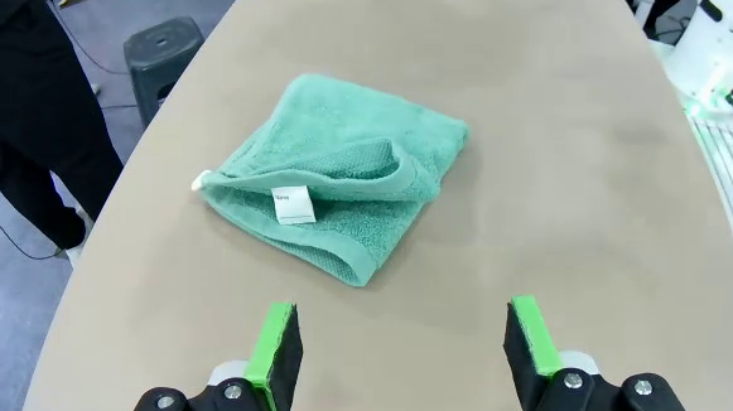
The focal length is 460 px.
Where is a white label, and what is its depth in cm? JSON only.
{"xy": [293, 204], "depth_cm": 34.5}
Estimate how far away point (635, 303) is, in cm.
32.8
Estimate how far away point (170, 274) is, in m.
0.32
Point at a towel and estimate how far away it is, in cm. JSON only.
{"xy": [334, 170], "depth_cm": 37.0}
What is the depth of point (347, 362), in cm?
29.1
